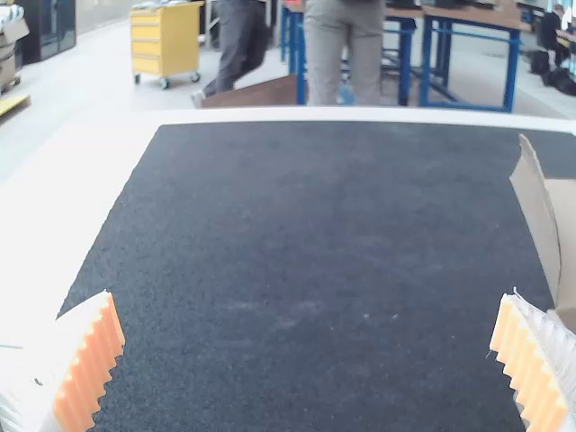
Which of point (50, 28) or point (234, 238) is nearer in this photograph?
point (234, 238)

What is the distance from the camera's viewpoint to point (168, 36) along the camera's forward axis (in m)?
4.382

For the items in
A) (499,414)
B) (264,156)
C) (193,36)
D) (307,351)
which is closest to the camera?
(499,414)

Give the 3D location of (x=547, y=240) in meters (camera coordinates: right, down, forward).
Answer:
(0.162, 0.011, 0.304)

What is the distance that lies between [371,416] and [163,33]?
15.425 ft

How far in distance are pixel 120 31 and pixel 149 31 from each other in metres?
3.969

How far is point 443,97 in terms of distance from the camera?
13.944 feet

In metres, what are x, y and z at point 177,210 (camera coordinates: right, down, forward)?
(-0.168, -0.019, 0.611)

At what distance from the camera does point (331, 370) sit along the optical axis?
37.2 centimetres

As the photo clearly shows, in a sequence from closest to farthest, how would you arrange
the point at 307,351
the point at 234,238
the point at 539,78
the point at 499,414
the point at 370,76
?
the point at 499,414 < the point at 307,351 < the point at 234,238 < the point at 370,76 < the point at 539,78

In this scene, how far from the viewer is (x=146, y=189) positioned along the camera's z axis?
0.667 m

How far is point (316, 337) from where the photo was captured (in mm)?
406

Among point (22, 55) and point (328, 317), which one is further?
point (22, 55)

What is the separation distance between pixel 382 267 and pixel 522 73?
21.047ft

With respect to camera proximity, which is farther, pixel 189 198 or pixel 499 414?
pixel 189 198

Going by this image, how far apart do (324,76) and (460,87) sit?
2781 millimetres

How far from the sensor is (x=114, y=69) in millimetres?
5461

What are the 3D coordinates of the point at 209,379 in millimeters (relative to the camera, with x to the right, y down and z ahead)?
(-77, 118, 357)

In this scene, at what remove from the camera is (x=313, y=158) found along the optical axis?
77.9 centimetres

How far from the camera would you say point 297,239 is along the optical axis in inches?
21.74

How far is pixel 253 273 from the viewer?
490 millimetres

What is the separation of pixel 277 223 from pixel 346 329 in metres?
0.204

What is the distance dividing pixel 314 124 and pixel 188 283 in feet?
1.818
